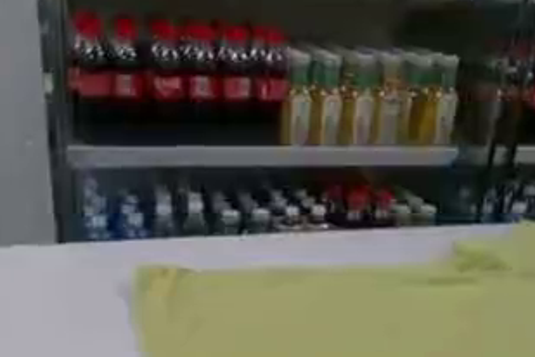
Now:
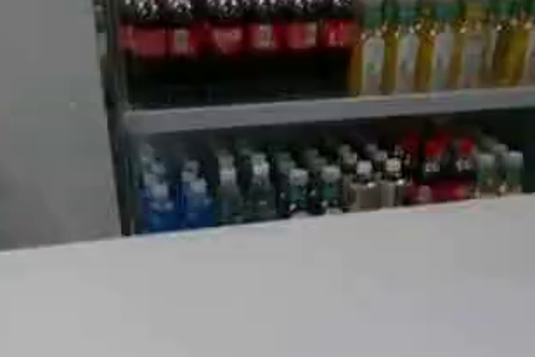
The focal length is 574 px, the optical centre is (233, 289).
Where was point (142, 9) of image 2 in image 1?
[89, 54]
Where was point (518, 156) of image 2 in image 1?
[431, 209]
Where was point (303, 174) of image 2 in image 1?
[235, 214]
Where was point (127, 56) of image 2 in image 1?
[73, 95]
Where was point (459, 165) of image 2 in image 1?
[379, 214]
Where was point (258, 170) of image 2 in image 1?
[194, 208]
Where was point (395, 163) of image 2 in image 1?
[321, 209]
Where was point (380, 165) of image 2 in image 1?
[307, 209]
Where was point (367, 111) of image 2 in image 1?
[296, 160]
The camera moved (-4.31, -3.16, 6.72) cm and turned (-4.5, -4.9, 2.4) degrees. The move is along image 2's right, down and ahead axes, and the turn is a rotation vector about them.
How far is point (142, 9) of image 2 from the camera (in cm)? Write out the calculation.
In image 1: (89, 54)
Lens distortion: small
With the camera's turn undone = (89, 54) rotated by (4.5, 4.9, -2.4) degrees = (125, 10)
Parallax in x = 125 - 142 = -17 px
Pixels from centre = 125 - 233 = -108 px
Depth = (focal length * move right - pixels from centre * move ahead) / parallax = (574 * (-4.31) - (-108) * 6.72) / (-17) = (-2473.94 - (-725.76)) / (-17) = -1748.18 / (-17) = 102.8 cm
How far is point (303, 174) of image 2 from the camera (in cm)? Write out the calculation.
In image 1: (235, 214)
Lens distortion: small
With the camera's turn undone = (235, 214) rotated by (4.5, 4.9, -2.4) degrees = (280, 166)
Parallax in x = 280 - 303 = -23 px
Pixels from centre = 280 - 233 = 47 px
Depth = (focal length * move right - pixels from centre * move ahead) / parallax = (574 * (-4.31) - 47 * 6.72) / (-23) = (-2473.94 - 315.84) / (-23) = -2789.78 / (-23) = 121.3 cm
